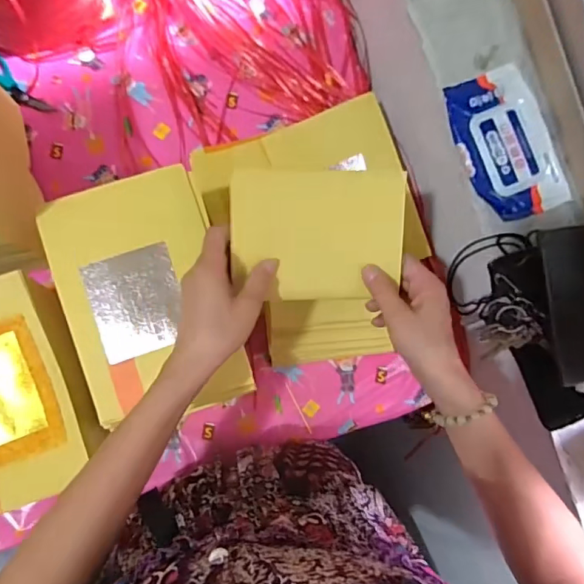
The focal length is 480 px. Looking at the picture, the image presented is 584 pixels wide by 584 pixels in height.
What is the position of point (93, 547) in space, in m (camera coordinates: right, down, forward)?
(-0.140, 0.180, 0.313)

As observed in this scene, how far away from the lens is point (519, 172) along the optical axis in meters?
0.571

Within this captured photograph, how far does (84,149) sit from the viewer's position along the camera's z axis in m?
0.656

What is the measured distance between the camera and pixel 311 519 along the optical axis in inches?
14.17

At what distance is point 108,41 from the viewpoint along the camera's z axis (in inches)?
26.72

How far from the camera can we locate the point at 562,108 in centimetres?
56.2

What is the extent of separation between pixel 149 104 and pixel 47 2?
15.6 cm

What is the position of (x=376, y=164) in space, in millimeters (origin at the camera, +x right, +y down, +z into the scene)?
(110, -166, 660)

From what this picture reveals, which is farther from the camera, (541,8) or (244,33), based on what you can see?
(244,33)

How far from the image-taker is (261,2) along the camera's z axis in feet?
2.359

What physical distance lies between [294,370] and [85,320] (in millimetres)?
284

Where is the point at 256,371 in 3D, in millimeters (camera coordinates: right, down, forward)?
(-49, 110, 637)

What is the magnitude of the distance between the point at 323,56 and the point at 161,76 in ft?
0.756

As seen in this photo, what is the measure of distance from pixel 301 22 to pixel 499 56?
0.919ft

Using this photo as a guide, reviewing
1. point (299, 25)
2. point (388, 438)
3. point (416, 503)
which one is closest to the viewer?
point (299, 25)

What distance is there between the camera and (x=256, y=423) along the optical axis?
0.627 metres

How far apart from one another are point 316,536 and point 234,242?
0.384 metres

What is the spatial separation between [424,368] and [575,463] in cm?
27.1

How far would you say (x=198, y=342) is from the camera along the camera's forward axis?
0.376m

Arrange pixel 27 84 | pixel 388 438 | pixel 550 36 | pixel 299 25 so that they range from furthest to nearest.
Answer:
pixel 388 438
pixel 299 25
pixel 27 84
pixel 550 36

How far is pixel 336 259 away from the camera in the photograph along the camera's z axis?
621 millimetres

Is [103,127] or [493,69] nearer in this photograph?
[493,69]
